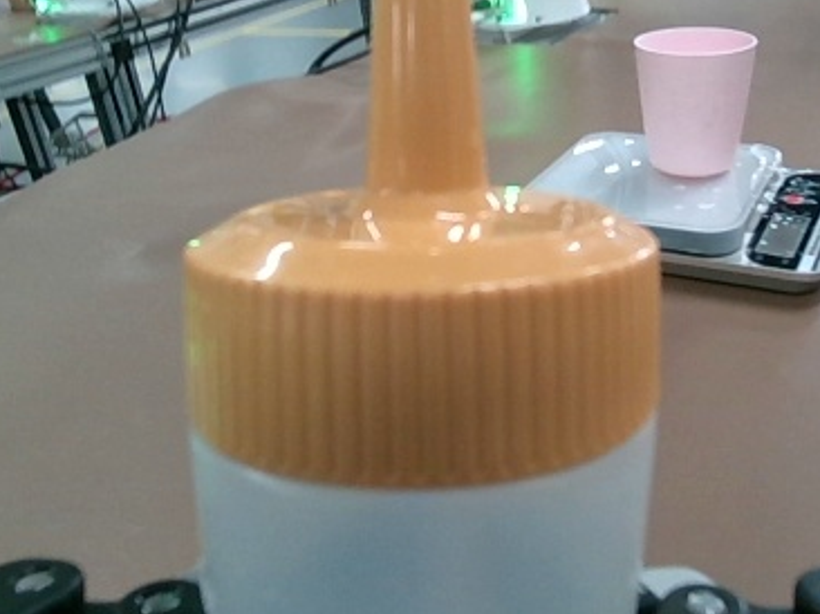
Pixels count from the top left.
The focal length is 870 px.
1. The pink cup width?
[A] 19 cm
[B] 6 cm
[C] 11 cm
[B] 6 cm
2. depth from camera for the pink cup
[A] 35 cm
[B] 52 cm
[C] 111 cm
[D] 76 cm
[B] 52 cm
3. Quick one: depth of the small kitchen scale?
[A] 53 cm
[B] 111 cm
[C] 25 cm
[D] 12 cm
[A] 53 cm
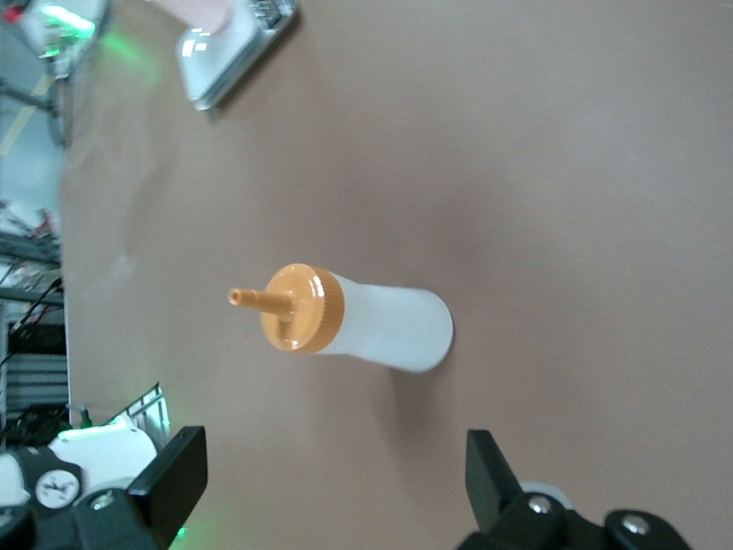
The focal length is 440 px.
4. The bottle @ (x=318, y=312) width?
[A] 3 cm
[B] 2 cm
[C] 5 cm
[C] 5 cm
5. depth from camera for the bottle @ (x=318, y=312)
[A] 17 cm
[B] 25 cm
[B] 25 cm
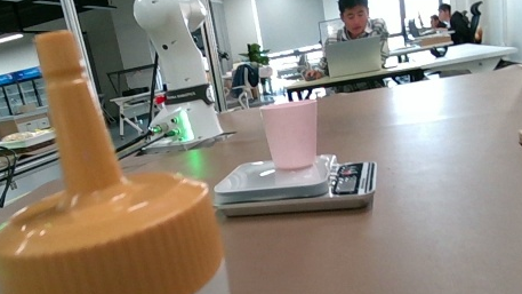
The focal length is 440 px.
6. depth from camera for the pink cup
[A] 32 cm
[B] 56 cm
[B] 56 cm
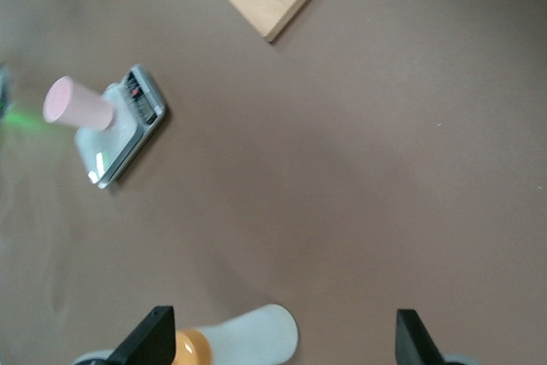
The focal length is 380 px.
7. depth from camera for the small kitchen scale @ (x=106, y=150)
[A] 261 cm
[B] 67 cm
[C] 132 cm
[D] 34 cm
[B] 67 cm
